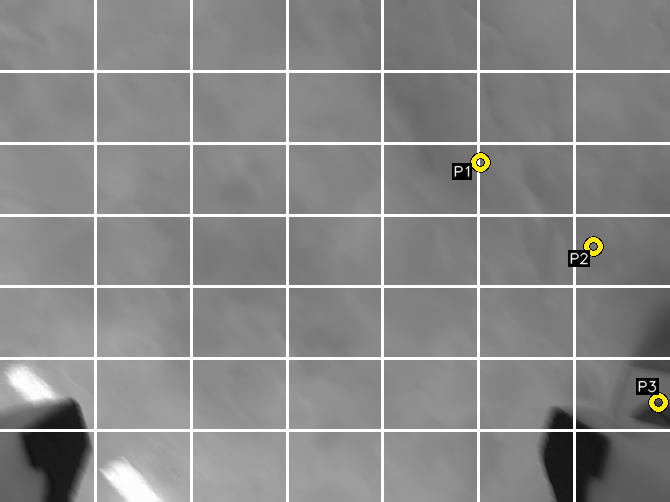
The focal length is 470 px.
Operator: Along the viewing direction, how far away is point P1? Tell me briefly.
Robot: Close to 20.3cm.
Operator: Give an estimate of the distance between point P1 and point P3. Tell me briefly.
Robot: That's roughly 12.0cm.
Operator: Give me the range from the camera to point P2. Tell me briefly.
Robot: It's about 21.3cm away.
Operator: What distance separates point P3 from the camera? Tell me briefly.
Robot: Maybe 19.2cm.
